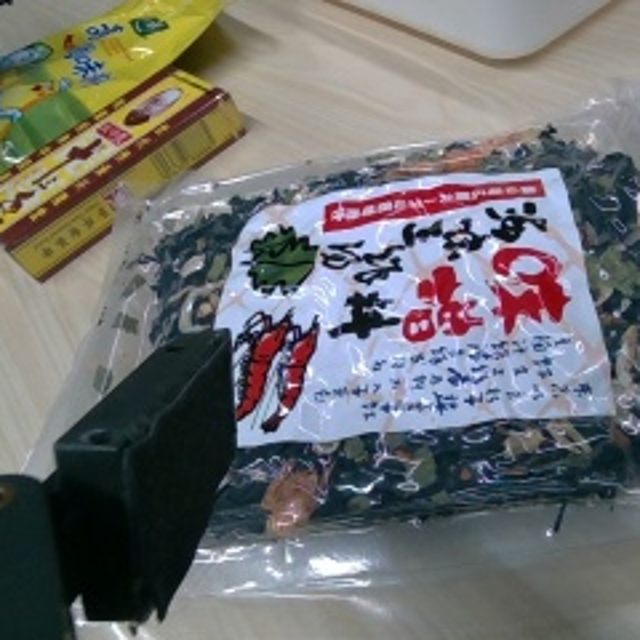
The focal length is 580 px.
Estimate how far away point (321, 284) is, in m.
0.189
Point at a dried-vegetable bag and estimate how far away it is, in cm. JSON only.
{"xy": [452, 286], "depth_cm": 17.6}
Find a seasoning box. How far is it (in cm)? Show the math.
Location: (172, 121)
Edge pixels: (0, 243), (215, 85)
Size in the image = √((215 - 0)² + (243 - 85)²) = 267 px
Physical size ≈ 11.8 cm
Depth = focal length × physical size / size in the image = 580 × 11.8 / 267 = 25.6 cm
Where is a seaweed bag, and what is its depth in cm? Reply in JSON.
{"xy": [22, 100], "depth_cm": 32.4}
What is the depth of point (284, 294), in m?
0.192
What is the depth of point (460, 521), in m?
0.149
